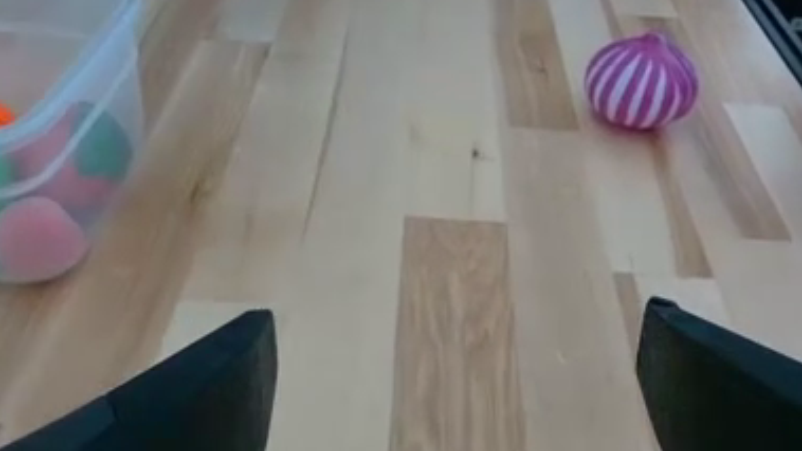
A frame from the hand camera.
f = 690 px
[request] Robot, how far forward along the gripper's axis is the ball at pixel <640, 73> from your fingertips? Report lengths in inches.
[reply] around 9.9 inches
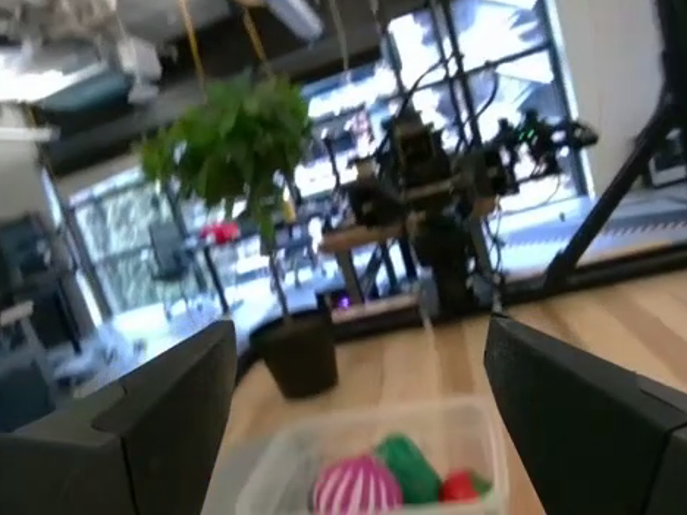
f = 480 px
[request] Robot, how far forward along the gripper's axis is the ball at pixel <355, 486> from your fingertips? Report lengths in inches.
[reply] around 4.9 inches
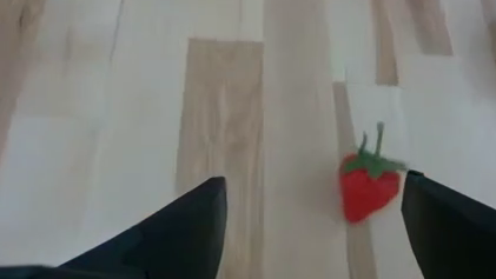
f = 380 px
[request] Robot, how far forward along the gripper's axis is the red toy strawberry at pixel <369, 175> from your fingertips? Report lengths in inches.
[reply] around 2.7 inches
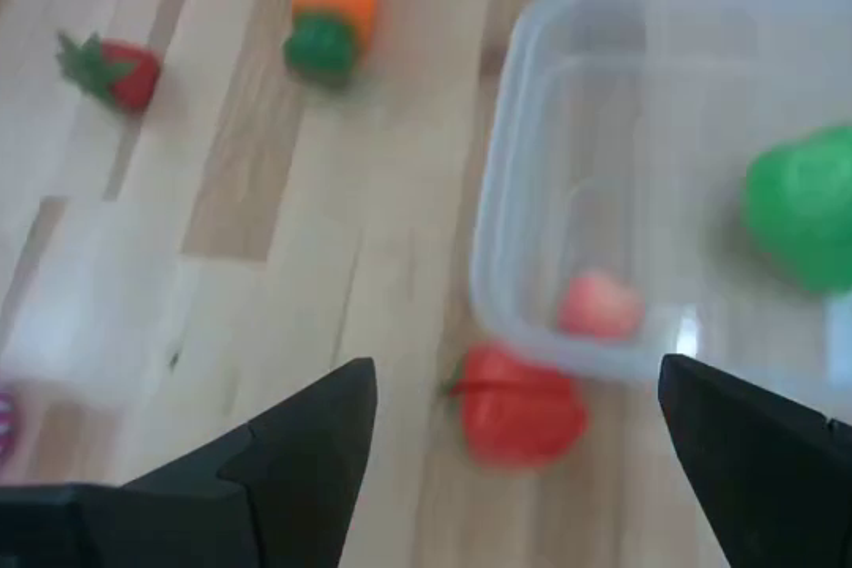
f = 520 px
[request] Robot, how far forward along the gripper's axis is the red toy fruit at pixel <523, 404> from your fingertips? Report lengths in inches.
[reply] around 1.9 inches
